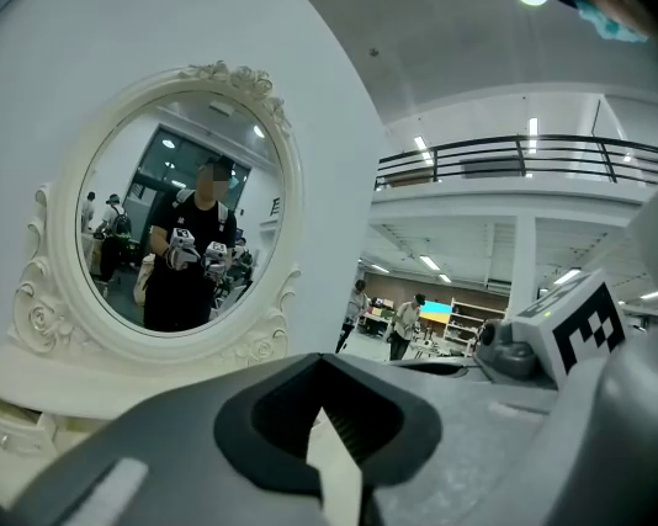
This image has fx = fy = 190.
I need to know which of pixel 375,301 and pixel 217,242 is farther from the camera.

pixel 375,301

what is distance between pixel 375,301 and pixel 216,186
(Unit: centimeters)

around 518.0 centimetres

Which sits further from the lens, pixel 216,186 or pixel 447,207?

pixel 447,207

distance pixel 301,341 and pixel 293,347
(Unit: centimeters)

around 3.4 centimetres

